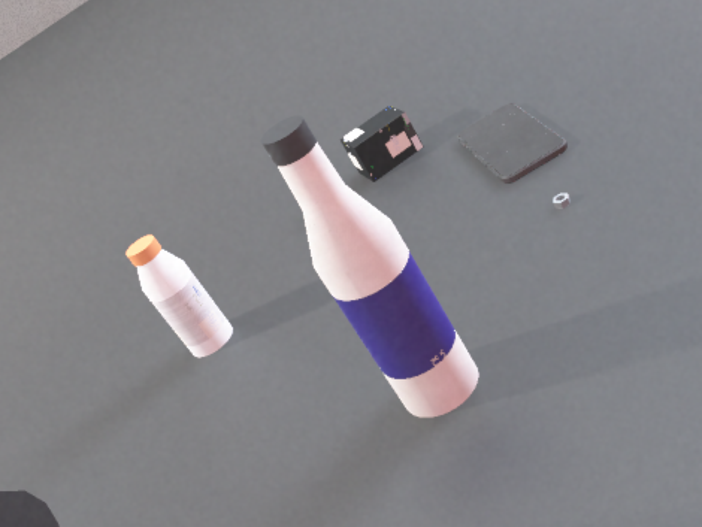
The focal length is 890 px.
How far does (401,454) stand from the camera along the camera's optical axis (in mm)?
620

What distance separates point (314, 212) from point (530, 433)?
199mm

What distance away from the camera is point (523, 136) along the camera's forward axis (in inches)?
34.53

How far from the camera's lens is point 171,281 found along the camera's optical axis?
0.822m

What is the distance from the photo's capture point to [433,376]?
614mm

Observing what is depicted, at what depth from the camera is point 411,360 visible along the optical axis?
0.605 metres

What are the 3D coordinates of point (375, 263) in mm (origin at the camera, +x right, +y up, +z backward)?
(16, 0, -567)

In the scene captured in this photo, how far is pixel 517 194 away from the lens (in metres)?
0.813

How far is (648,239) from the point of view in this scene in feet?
2.198

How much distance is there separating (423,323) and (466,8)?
2.654ft

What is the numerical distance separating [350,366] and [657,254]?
25.6 cm

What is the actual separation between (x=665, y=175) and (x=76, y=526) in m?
0.565

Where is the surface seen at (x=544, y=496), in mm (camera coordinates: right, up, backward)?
(115, -139, -530)

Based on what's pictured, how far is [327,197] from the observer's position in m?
0.556

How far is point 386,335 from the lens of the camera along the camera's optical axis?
59.4 centimetres

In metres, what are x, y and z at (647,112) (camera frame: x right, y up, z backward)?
(0.272, 0.138, -0.814)
